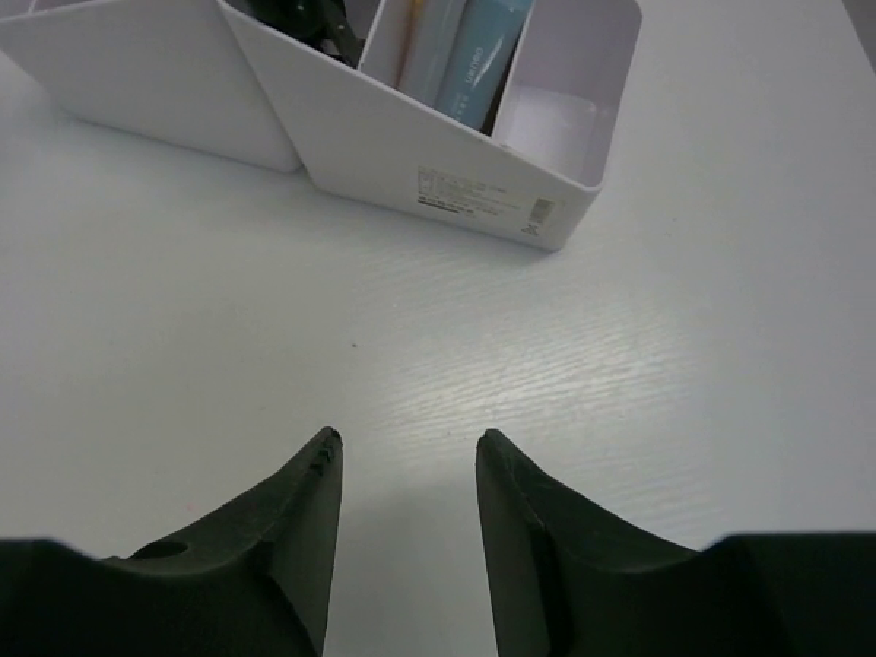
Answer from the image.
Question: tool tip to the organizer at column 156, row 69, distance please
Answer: 0.202 m

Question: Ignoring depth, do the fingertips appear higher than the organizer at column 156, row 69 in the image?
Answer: no

